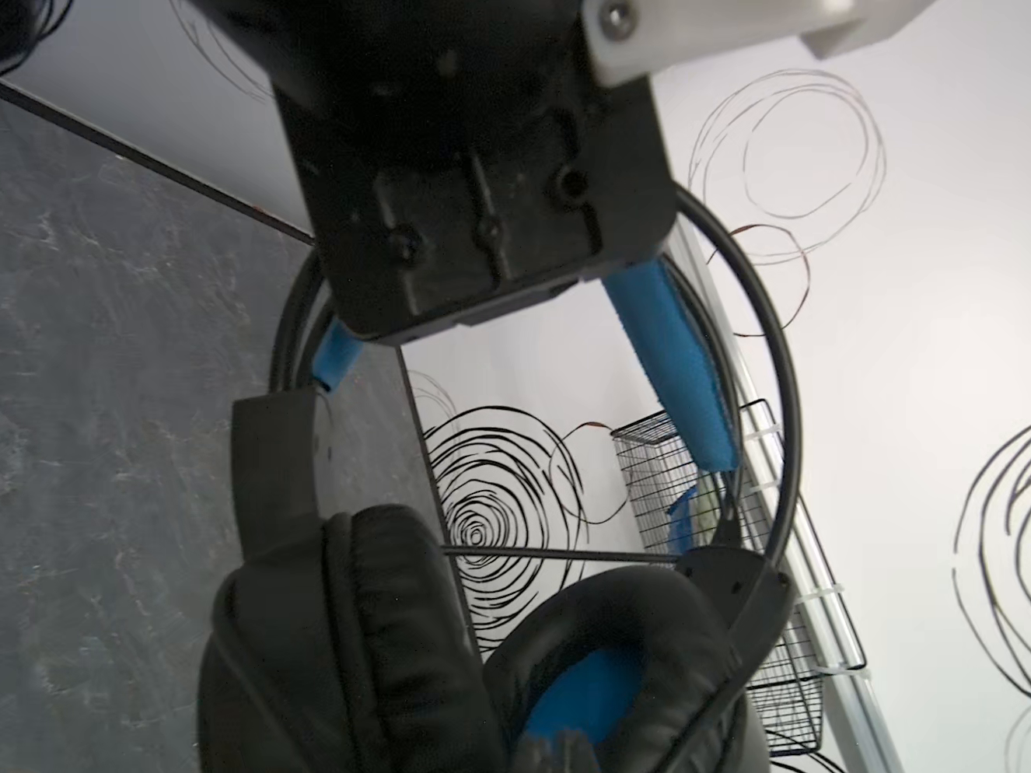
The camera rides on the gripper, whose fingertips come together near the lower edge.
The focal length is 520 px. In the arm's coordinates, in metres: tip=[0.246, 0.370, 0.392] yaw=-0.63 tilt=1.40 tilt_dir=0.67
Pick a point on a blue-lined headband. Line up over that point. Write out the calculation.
Blue-lined headband: at (677, 376)
Spot straight below the gripper: left of the image
Offset right in the image ≈ 0.029 m
Offset up in the image ≈ 0.114 m
Image right, in the arm's axes = (cos(yaw), sin(yaw)) = (cos(-0.63), sin(-0.63)) = (0.808, -0.589)
Image up, in the arm's axes = (-sin(yaw), cos(yaw)) = (0.589, 0.808)
Move = offset right × image right + offset up × image up = 0.029 × (0.808, -0.589) + 0.114 × (0.589, 0.808) = (0.091, 0.075) m
Goal = tip + move = (0.246, 0.370) + (0.091, 0.075) = (0.337, 0.445) m
Distance to move = √(0.091² + 0.075²) = 0.118 m
Lined up before moving (within 0.02 m)? 0.118 ≥ 0.02, so no
